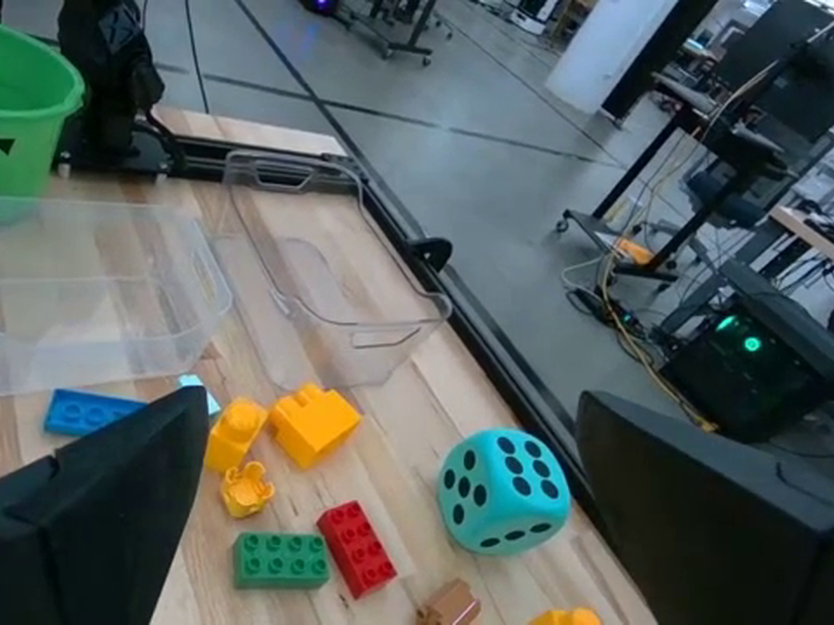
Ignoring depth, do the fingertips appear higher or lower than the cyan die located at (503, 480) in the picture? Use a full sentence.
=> In the picture, the fingertips appear higher than the cyan die located at (503, 480).
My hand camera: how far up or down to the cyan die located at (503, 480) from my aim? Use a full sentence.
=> According to the wrist camera, the cyan die located at (503, 480) sits relative to the claw's center line at 9.0 inches down.
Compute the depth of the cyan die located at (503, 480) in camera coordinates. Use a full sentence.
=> From where the picture was taken, the cyan die located at (503, 480) is about 17.8 inches away.
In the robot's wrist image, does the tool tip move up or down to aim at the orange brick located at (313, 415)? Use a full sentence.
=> In this camera frame, the fingers aim at the orange brick located at (313, 415) once they move down.
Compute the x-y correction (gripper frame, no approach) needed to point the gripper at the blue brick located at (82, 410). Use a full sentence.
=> To center the blue brick located at (82, 410) on the tool axis, the gripper moves 8.0 inches left and 6.2 inches down.
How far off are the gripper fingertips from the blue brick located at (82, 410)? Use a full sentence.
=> The gap from the gripper tips to the blue brick located at (82, 410) is around 14.8 inches.
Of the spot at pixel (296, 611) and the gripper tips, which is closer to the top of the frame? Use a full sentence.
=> The gripper tips are nearer the top of the frame than the spot at pixel (296, 611).
